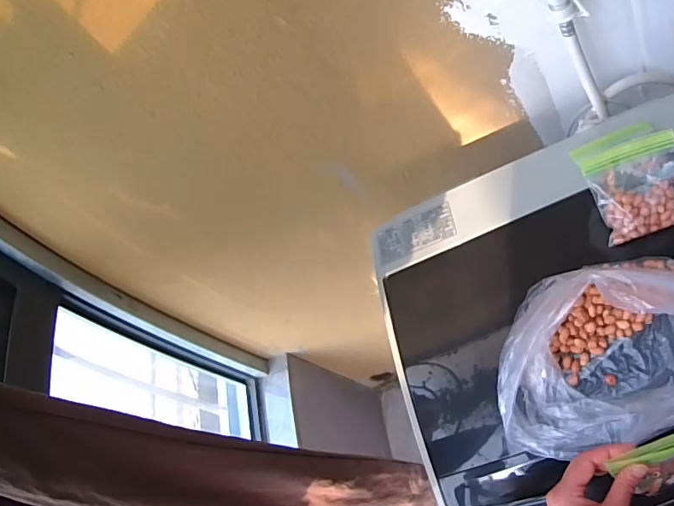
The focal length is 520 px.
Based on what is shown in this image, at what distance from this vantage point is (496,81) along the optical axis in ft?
2.243

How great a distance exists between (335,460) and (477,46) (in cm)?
53.4

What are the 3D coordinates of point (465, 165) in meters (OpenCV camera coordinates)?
(0.211, -0.144, 0.837)

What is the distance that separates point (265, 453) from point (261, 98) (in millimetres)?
441

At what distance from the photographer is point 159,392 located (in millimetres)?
1580

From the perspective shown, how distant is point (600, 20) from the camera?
0.591 m

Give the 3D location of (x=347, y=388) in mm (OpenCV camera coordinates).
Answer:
(16, 403, 1546)

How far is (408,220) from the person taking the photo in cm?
71.7

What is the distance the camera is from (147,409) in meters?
1.542

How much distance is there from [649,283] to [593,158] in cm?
16.3

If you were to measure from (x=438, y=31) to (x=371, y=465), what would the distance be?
0.535 m

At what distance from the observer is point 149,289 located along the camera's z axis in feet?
3.333

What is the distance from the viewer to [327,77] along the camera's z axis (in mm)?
663

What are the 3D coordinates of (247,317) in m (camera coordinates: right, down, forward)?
(-0.211, 0.144, 1.194)

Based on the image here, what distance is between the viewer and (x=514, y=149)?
2.648ft

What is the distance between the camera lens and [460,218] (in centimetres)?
66.7
